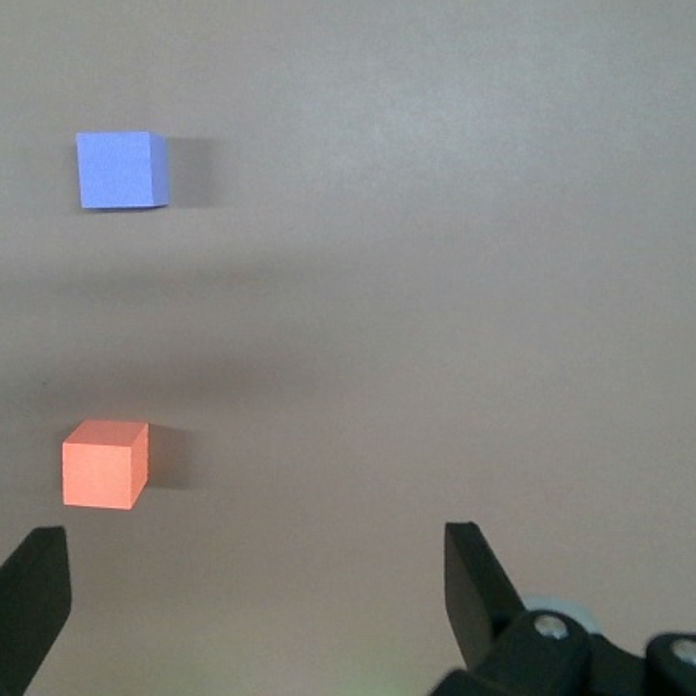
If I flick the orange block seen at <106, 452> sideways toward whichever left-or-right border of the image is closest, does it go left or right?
Left.
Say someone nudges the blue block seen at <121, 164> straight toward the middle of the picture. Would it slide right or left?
Right.
